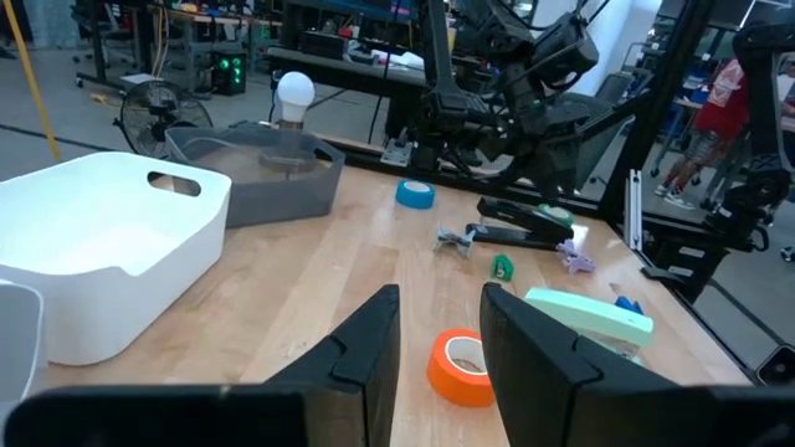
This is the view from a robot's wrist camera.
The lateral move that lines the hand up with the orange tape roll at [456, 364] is 3 centimetres right.
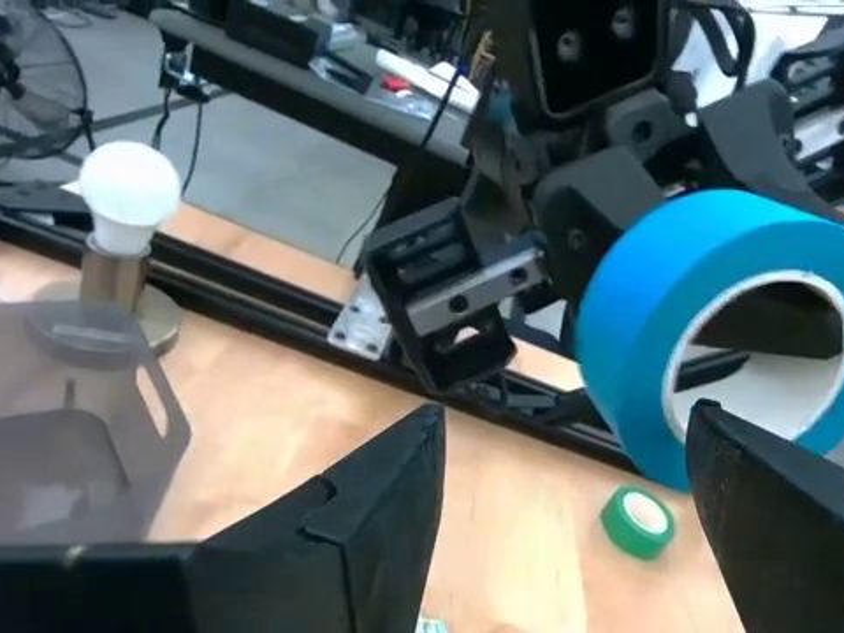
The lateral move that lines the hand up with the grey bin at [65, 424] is 29 centimetres left.
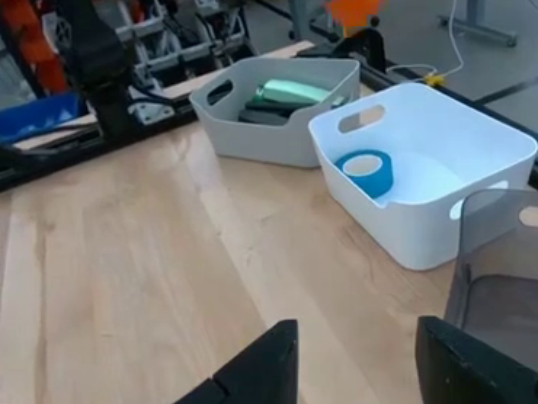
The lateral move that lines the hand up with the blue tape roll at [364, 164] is 5 centimetres right.
